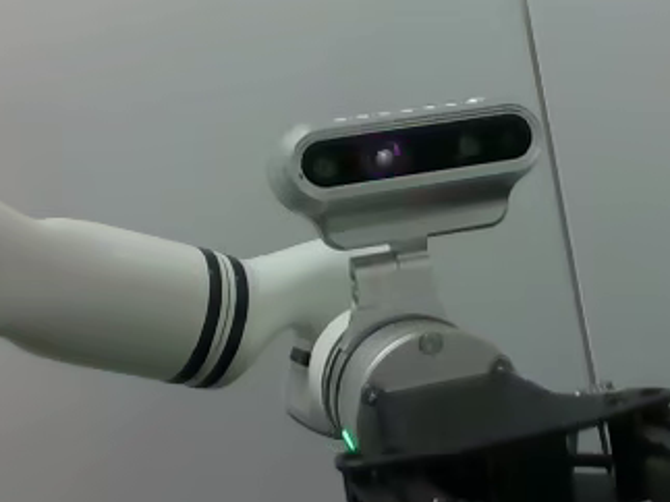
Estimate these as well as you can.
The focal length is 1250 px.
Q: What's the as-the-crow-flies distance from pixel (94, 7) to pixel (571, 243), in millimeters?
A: 303mm
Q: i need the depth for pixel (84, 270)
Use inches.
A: 18.3in
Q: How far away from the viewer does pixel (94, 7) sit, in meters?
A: 0.722m
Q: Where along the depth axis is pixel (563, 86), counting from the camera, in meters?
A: 0.729m
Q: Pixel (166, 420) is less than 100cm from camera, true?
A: yep
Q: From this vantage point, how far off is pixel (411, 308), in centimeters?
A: 46.5cm
